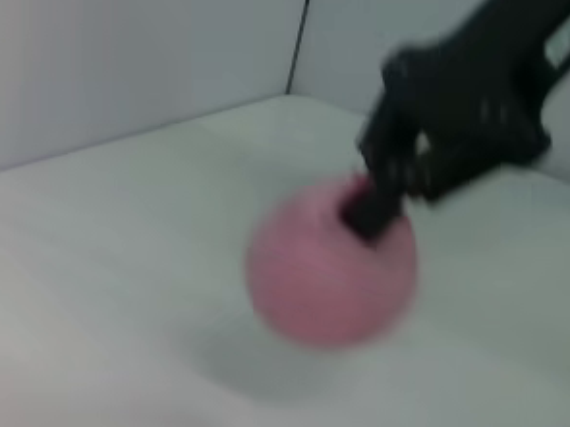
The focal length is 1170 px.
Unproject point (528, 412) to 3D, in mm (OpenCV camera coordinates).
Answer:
(107, 87, 510)

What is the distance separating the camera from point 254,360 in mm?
510

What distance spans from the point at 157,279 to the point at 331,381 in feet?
0.36

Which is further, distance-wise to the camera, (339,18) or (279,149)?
(339,18)

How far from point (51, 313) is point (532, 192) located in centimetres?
40.3

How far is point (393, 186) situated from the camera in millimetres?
406

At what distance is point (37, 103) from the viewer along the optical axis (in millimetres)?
669

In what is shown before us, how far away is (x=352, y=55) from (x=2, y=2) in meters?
0.34

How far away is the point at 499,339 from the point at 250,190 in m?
0.20

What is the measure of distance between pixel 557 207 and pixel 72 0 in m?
0.34

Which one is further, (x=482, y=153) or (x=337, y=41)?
(x=337, y=41)

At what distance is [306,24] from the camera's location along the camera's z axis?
35.78 inches

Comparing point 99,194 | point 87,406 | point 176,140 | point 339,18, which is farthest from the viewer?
point 339,18

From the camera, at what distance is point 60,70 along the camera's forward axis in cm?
67.6

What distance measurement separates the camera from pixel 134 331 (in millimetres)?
516

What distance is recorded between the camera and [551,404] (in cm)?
52.0

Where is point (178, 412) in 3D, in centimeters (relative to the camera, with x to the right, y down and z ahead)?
(-4.1, 7.7, 46.1)

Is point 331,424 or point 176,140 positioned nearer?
point 331,424

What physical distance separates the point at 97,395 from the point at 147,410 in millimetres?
21

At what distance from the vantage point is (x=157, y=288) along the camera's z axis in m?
0.56

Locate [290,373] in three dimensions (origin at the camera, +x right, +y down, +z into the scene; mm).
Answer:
(2, 69, 505)

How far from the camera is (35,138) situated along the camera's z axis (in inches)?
26.72

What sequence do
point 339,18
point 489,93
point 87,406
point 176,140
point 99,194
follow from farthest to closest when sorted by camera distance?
1. point 339,18
2. point 176,140
3. point 99,194
4. point 87,406
5. point 489,93
